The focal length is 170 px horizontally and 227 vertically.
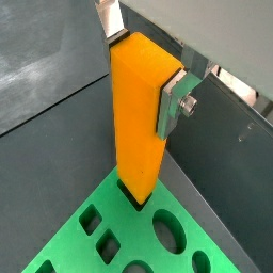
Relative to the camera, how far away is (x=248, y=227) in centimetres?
27.3

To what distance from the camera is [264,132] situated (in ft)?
0.752

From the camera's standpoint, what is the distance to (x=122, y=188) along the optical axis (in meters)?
0.310

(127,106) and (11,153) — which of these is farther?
(11,153)

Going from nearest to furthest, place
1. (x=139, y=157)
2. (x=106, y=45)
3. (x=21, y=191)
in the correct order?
(x=106, y=45)
(x=139, y=157)
(x=21, y=191)

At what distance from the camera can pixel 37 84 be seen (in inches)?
14.86

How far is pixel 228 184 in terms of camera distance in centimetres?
28.3

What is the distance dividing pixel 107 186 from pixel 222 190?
0.202 meters

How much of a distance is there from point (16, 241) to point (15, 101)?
0.215m

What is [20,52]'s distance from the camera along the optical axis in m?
0.360

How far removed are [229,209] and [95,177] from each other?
0.819 ft

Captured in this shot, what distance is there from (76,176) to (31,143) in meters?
0.118

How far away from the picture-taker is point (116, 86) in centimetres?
14.2

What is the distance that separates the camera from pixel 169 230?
291 mm

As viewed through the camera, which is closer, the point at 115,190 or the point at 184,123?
the point at 115,190

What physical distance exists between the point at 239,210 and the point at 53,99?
41.9 cm

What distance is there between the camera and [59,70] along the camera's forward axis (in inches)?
15.70

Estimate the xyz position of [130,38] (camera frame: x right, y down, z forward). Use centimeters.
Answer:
(-0.2, -6.0, 13.6)

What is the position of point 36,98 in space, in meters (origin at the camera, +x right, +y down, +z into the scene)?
(-0.221, -0.065, 0.377)

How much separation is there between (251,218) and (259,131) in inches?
4.35

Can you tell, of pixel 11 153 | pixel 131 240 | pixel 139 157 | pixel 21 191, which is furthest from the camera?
pixel 11 153

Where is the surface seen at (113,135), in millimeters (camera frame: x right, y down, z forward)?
(-44, -1, 373)
